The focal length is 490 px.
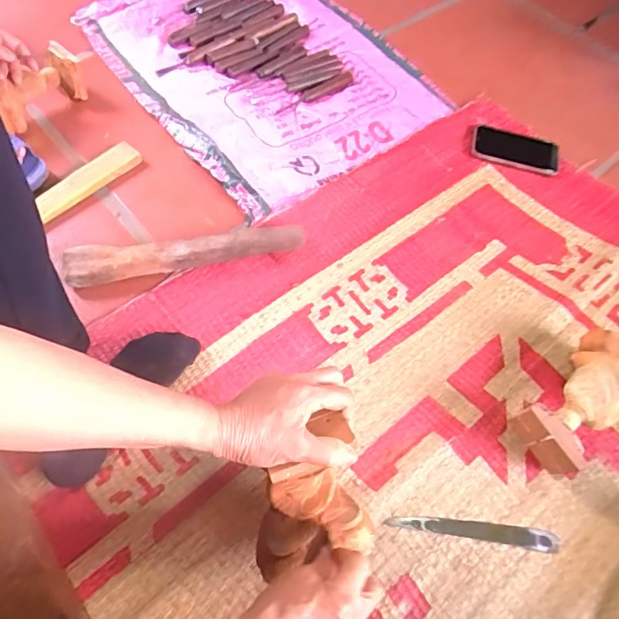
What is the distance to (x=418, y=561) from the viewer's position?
0.538m

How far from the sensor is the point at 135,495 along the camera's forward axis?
554mm

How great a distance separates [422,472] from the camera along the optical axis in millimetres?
583

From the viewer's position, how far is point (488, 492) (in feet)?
1.898

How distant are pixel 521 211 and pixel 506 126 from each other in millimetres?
181

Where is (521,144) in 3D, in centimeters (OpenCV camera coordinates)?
(35.7, -27.9, 83.4)

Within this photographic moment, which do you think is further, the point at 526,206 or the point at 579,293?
the point at 526,206

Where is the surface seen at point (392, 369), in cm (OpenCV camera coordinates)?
(10.9, 7.9, 64.7)

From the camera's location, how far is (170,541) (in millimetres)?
534

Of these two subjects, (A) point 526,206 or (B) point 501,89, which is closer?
(A) point 526,206

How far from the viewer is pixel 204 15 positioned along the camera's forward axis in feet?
3.176

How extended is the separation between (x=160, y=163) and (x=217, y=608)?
0.636 m

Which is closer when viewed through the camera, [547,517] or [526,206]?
[547,517]

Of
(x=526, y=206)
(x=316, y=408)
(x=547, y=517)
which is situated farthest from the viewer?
(x=526, y=206)

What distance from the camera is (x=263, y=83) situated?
0.887 meters

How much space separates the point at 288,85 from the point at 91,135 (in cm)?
34.7

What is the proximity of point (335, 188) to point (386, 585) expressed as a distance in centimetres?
54.3

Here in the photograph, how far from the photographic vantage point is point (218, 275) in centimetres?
70.5

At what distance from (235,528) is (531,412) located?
13.94 inches

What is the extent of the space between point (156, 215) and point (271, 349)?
1.015 ft

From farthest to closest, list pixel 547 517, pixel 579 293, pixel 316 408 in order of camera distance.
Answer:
pixel 579 293, pixel 547 517, pixel 316 408

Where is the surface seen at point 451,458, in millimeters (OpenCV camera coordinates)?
(169, 179, 592)

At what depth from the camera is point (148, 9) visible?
96.4cm
